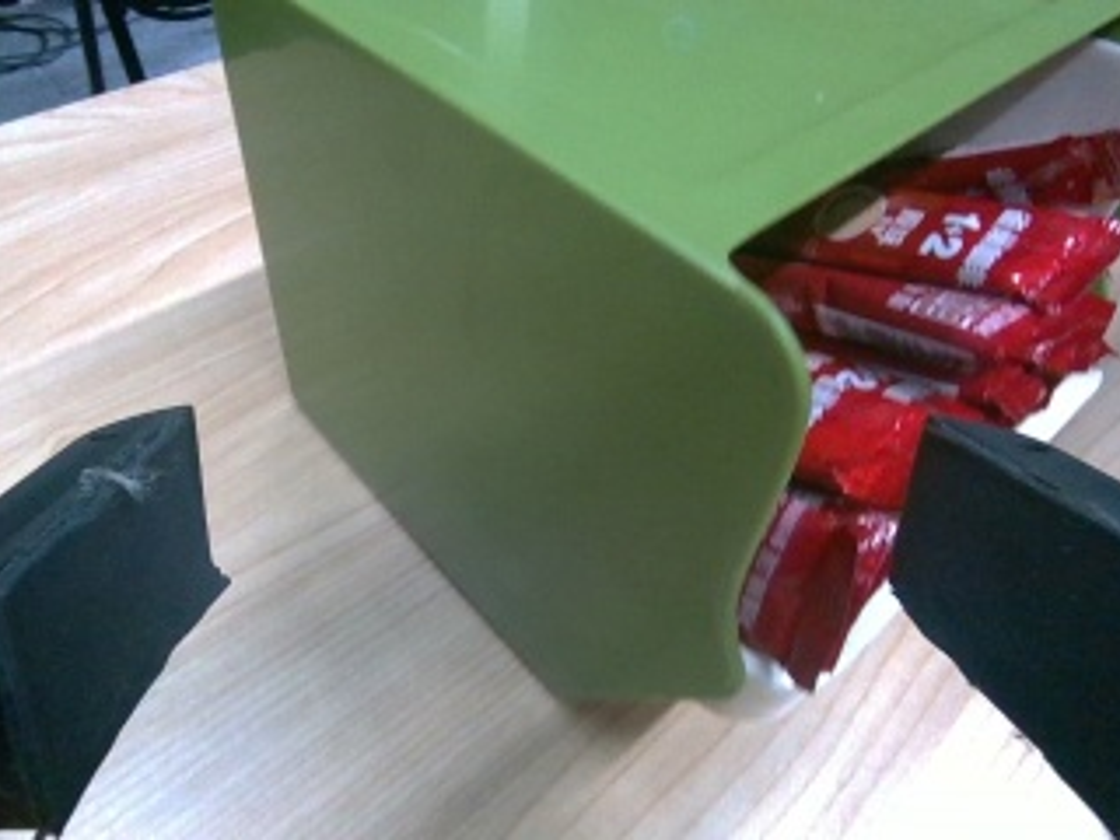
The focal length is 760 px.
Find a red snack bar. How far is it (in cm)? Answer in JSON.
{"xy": [1079, 169], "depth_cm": 14.9}
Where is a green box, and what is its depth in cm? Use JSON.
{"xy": [523, 159], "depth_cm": 9.7}
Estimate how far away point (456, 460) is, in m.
0.158
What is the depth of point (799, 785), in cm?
17.0
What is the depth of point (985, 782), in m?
0.173
